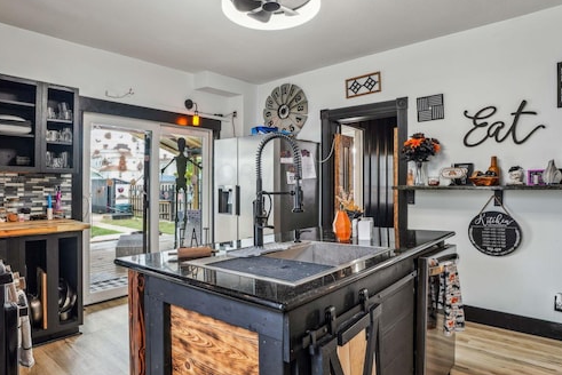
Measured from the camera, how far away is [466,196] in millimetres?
3636

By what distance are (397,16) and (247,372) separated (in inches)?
120

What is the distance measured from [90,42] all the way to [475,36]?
3.66 meters

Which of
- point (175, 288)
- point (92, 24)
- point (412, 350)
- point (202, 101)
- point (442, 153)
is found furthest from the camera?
point (202, 101)

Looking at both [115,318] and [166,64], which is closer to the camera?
[115,318]

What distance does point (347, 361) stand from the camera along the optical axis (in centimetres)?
136

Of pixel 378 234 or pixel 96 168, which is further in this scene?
pixel 96 168

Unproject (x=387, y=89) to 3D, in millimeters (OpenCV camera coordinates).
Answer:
(1127, -1054, 4125)

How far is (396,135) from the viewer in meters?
4.06

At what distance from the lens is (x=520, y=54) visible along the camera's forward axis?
336 cm

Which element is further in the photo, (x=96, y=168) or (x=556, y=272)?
(x=96, y=168)

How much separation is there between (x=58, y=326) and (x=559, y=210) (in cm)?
407

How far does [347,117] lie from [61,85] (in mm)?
3025

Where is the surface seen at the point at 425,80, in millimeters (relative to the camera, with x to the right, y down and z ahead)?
(1429, -1076, 3881)

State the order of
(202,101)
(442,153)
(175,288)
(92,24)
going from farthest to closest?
(202,101)
(442,153)
(92,24)
(175,288)

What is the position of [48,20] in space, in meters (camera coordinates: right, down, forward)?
(-1.98, -1.43, 3.01)

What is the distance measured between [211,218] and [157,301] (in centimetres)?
334

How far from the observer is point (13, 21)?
9.86 ft

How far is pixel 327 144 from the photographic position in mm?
4613

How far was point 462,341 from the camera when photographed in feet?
10.4

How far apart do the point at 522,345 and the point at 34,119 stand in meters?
4.33

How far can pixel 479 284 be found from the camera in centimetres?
360

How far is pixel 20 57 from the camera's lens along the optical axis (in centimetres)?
318
